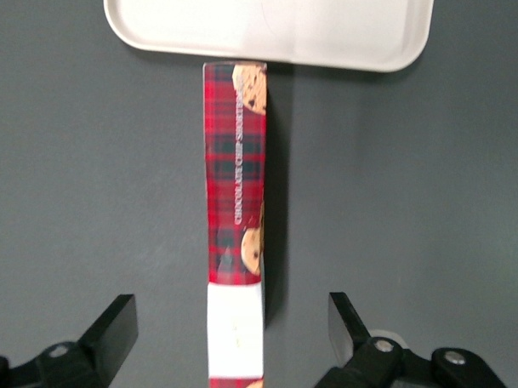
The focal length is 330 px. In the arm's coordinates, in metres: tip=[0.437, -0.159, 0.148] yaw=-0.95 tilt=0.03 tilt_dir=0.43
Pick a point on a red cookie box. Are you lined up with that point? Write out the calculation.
Red cookie box: at (235, 219)
Spot straight below the gripper: (234, 258)
Offset right in the image ≈ 0.001 m
Offset up in the image ≈ 0.026 m
Image right, in the arm's axes = (cos(yaw), sin(yaw)) = (cos(-0.95), sin(-0.95)) = (0.582, -0.813)
Image up, in the arm's axes = (-sin(yaw), cos(yaw)) = (0.813, 0.582)
Move = offset right · image right + offset up · image up = 0.001 · (0.582, -0.813) + 0.026 · (0.813, 0.582) = (0.022, 0.014) m
Goal = tip + move = (0.437, -0.159) + (0.022, 0.014) = (0.459, -0.145) m
Length of the move = √(0.022² + 0.014²) = 0.026 m
Lined up (within 0.02 m)? 0.026 ≥ 0.02, so no
